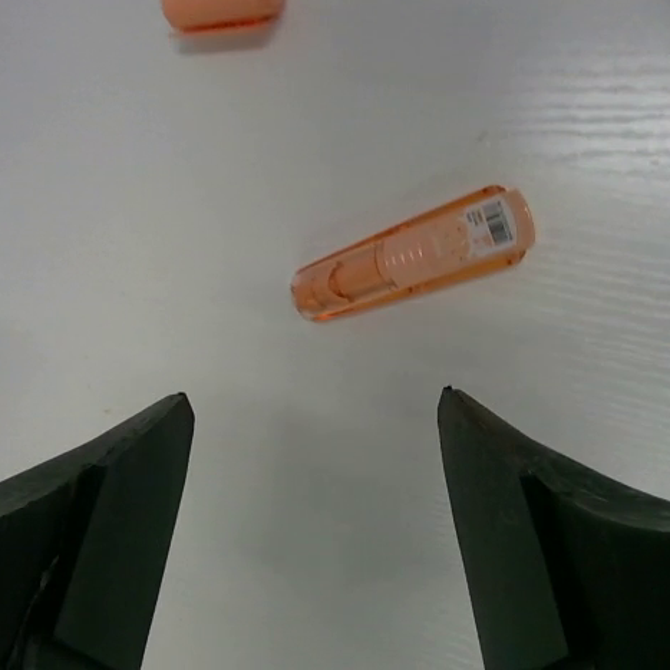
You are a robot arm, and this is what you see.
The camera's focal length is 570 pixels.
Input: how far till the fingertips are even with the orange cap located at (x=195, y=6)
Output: 13.6cm
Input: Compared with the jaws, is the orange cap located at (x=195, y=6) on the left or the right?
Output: left
